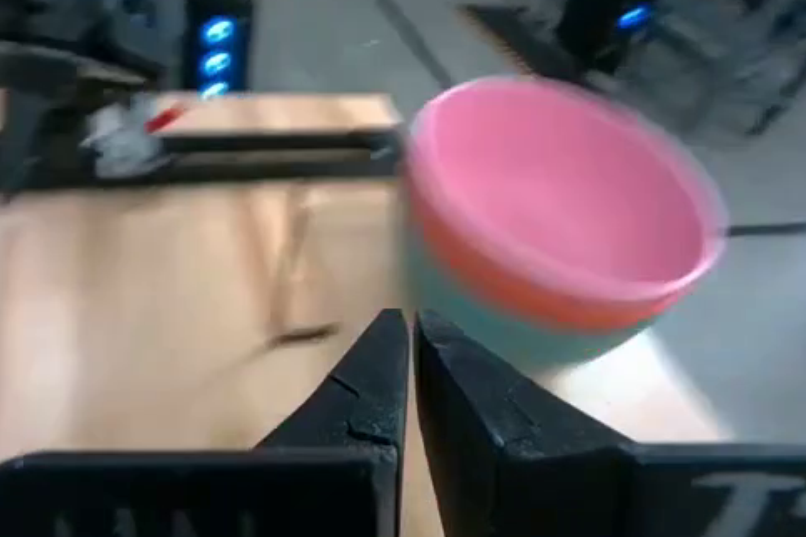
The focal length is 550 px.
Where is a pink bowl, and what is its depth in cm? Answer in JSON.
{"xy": [558, 182], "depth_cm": 31.7}
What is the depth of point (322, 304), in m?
0.497
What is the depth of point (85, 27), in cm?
27.4
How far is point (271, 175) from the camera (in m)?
0.607
